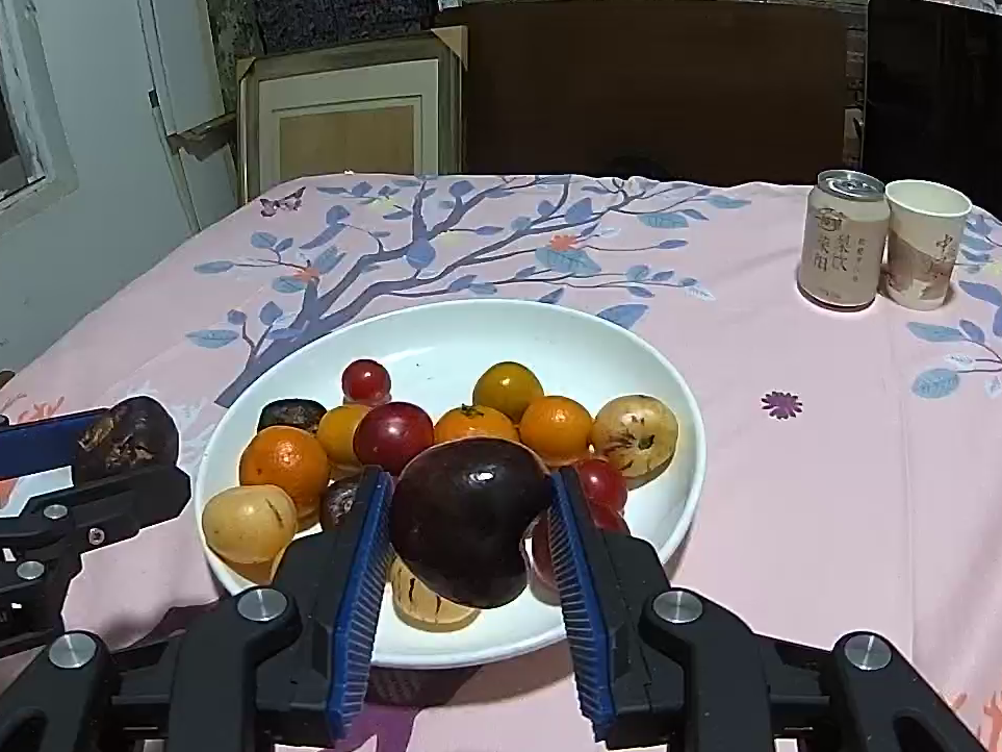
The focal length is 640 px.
| the drink can @ (846, 222) to the white plate @ (436, 349) dist (cm) | 30 |
| larger camera distance the white plate or the dark purple plum @ (465, 504) | white plate |
